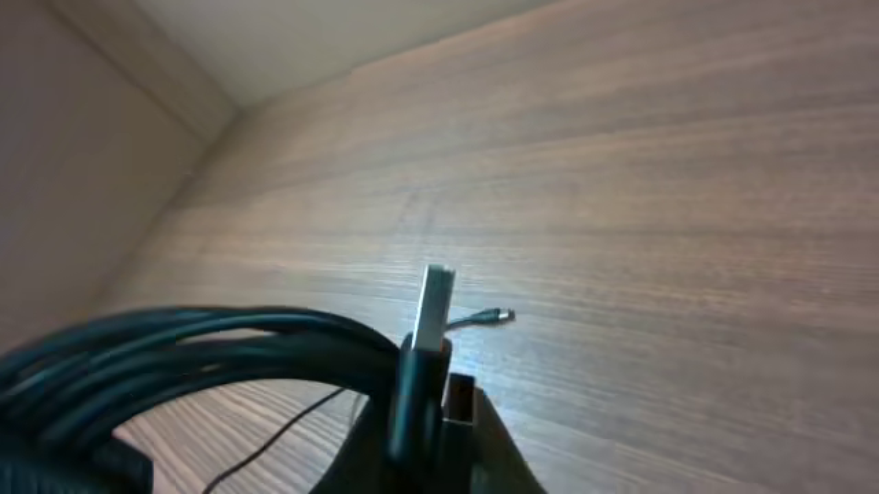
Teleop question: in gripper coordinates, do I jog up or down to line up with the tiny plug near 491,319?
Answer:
Down
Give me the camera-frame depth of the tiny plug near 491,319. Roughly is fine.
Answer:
32 centimeters
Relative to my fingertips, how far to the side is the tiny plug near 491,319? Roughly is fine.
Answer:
4 centimeters to the right
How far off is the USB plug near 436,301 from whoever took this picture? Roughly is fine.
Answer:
8 centimeters
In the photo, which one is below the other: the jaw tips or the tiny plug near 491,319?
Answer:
The jaw tips
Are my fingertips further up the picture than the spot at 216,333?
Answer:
No
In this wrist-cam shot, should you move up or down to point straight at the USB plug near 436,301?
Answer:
Up
